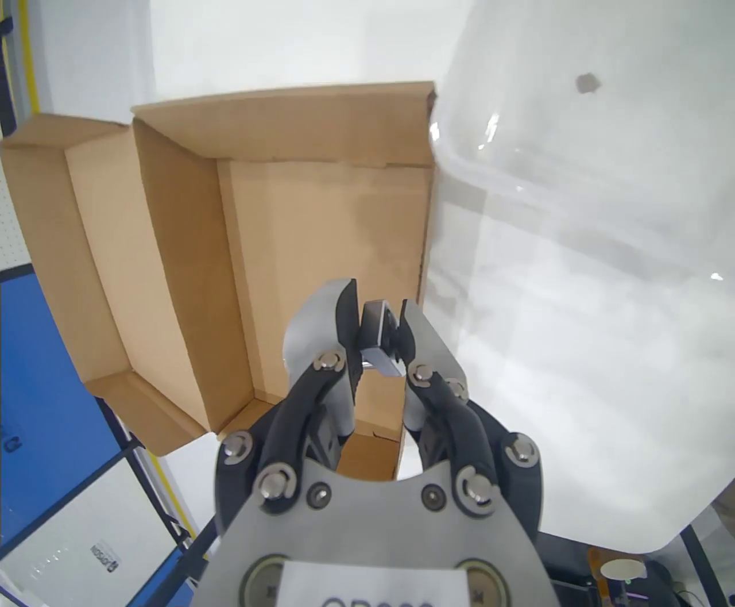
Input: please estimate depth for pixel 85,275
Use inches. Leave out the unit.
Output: 13.2
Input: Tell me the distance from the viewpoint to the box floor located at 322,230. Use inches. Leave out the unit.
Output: 9.8
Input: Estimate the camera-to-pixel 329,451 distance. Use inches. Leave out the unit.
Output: 3.6
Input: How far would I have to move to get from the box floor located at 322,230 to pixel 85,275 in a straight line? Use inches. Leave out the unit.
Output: 13.3
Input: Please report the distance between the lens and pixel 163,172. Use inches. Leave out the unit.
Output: 8.4
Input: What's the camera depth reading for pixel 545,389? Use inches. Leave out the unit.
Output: 9.6
